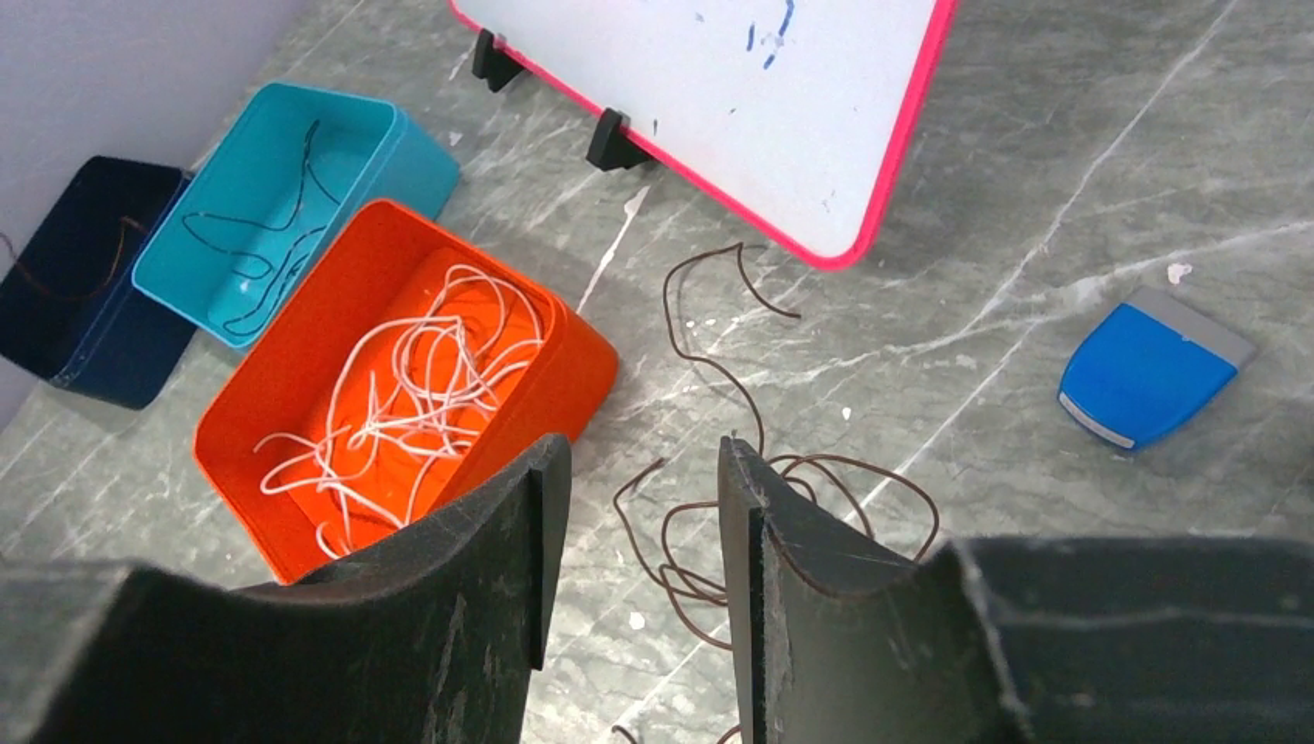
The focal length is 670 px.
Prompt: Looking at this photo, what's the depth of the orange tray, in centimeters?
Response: The scene depth at the orange tray is 31.6 cm.

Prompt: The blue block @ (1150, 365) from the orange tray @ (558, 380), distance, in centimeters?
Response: The vector from the blue block to the orange tray has a length of 23.7 cm.

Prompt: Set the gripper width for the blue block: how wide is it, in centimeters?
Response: The true width of the blue block is 5.7 cm.

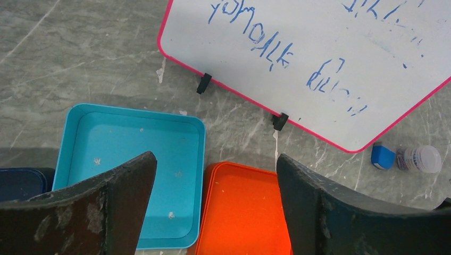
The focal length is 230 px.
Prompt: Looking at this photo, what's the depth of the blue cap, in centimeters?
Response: The scene depth at the blue cap is 48.7 cm.

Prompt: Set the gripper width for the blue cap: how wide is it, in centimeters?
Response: The true width of the blue cap is 5.2 cm.

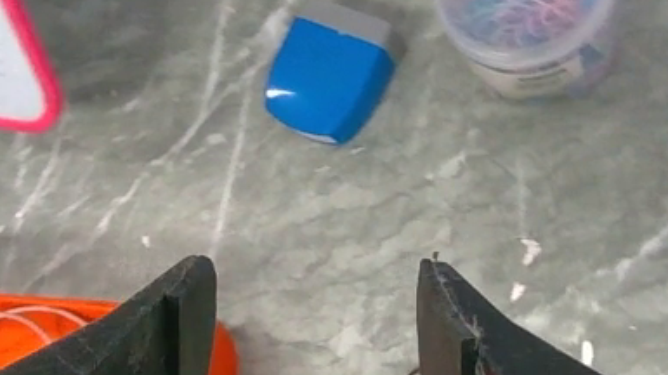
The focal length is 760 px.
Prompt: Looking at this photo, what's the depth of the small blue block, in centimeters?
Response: The scene depth at the small blue block is 29.4 cm.

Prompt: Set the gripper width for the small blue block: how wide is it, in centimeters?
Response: The true width of the small blue block is 4.7 cm.

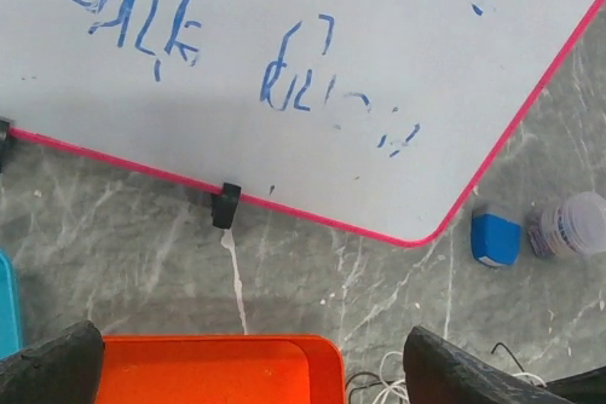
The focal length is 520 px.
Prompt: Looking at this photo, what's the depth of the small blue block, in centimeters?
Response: The scene depth at the small blue block is 48.0 cm.

